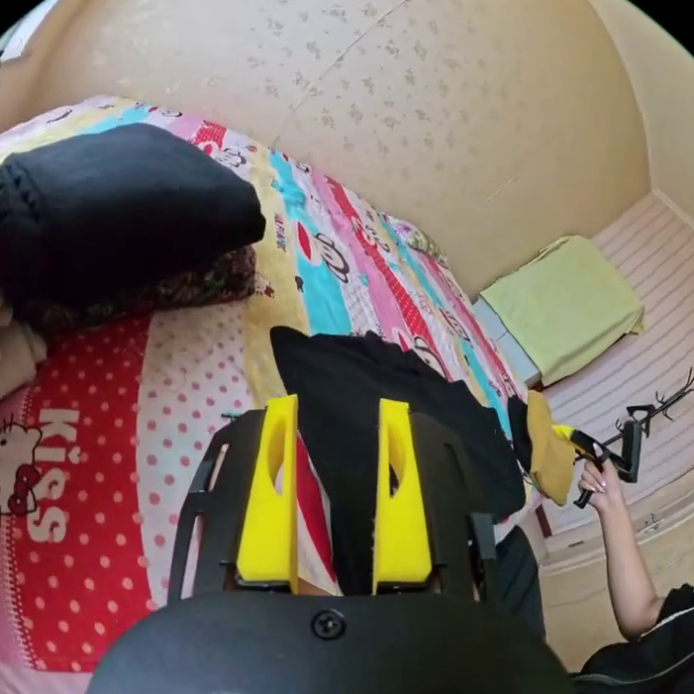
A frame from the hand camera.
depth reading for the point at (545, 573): 137 cm.
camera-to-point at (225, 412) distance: 30 cm.
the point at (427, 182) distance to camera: 181 cm.
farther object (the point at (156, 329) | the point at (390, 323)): The point at (390, 323).
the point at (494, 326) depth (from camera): 262 cm.
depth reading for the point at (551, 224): 226 cm.
